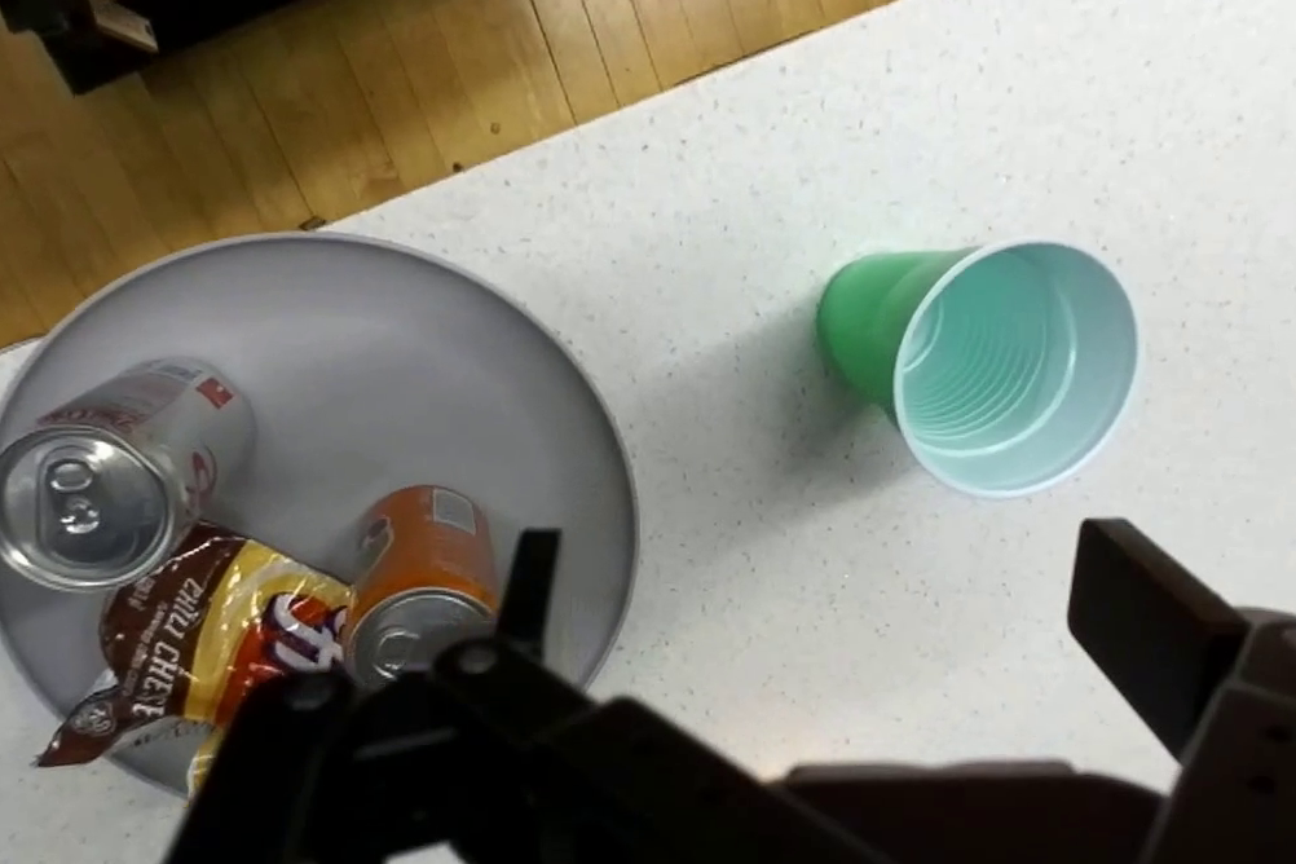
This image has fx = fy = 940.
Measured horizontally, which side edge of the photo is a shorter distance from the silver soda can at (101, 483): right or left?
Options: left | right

left

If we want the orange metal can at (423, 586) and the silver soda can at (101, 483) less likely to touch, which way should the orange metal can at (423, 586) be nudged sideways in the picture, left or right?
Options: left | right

right

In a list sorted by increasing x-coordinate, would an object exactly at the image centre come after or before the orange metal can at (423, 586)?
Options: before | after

after

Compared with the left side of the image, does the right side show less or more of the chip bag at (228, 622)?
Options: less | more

less

